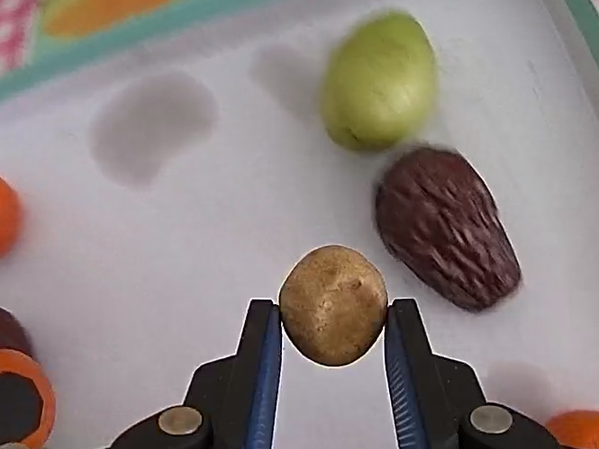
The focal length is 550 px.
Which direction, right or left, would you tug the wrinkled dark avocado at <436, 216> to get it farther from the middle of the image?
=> right
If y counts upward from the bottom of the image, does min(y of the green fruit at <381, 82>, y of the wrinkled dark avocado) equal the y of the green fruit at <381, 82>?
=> no
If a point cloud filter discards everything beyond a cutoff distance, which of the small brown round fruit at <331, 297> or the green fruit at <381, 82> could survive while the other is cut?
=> the small brown round fruit
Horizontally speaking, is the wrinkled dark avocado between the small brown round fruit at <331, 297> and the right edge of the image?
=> yes
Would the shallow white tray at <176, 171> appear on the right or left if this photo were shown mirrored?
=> right
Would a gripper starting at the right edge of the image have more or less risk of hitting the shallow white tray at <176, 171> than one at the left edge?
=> less
